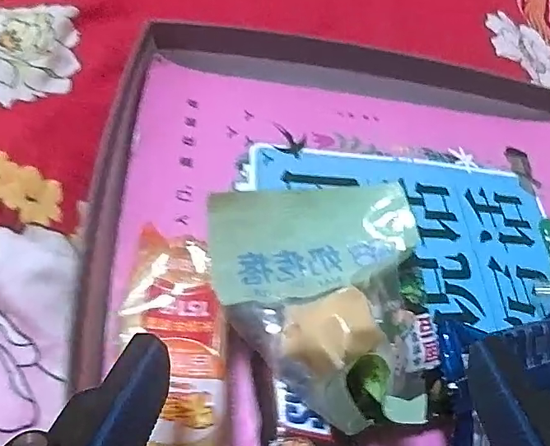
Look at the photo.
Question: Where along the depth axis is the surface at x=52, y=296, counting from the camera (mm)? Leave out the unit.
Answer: 177

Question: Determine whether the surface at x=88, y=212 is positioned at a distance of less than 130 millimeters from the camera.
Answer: Nope.

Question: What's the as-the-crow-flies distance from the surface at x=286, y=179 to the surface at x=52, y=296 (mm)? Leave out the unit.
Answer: 120

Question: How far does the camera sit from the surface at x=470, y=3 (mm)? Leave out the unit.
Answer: 419

